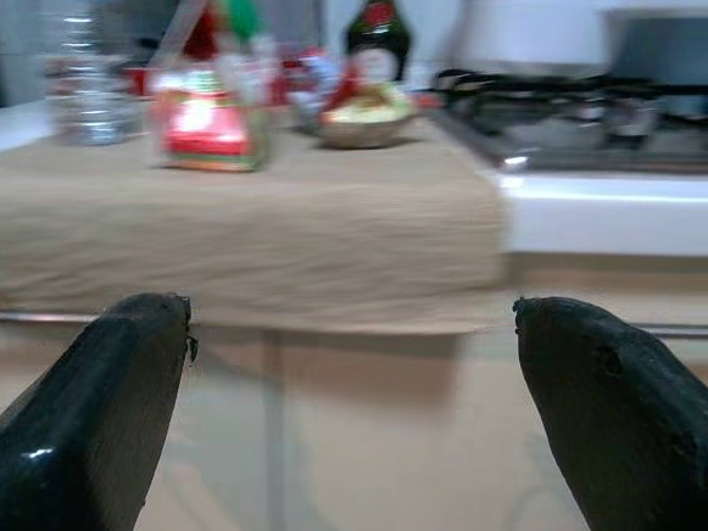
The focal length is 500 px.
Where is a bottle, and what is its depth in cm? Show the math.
Position in the image: (375, 37)
Edges: (347, 29), (407, 29)
Apparent size = 407 - 347 = 60 px
Actual size ~ 8.0 cm
Distance = focal length * actual size / apparent size = 500 * 8.0 / 60 = 66.7 cm
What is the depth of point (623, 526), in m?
0.070
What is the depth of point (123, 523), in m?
0.072
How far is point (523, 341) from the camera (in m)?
0.100
